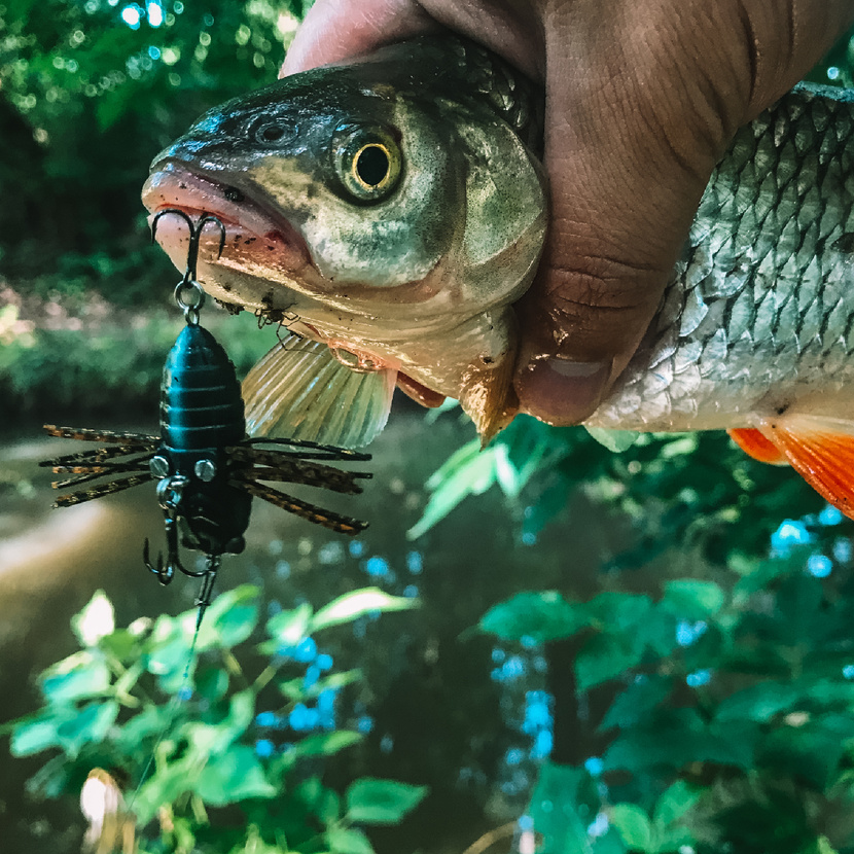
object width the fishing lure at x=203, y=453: 49 mm
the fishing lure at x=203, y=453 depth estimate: 137 mm
